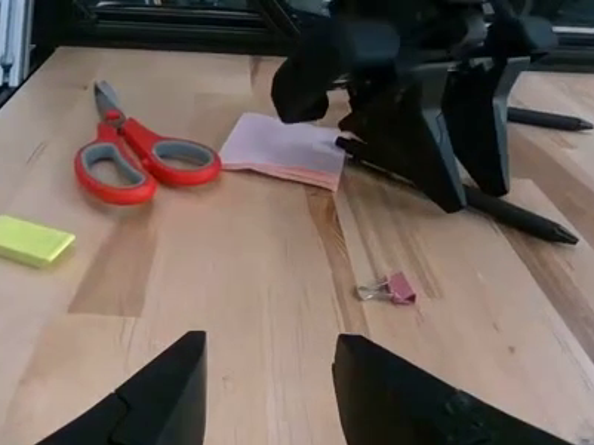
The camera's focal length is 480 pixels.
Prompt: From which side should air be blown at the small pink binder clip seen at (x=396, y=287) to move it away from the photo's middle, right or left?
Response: Left

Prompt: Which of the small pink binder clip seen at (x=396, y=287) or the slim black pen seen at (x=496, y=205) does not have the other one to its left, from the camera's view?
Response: The small pink binder clip

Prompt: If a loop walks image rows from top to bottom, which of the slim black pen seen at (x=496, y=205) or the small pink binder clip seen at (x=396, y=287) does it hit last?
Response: The small pink binder clip

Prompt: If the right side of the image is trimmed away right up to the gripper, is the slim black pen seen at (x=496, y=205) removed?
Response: Yes

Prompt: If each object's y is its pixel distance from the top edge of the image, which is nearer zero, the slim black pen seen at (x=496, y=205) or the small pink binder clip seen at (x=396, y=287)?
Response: The slim black pen

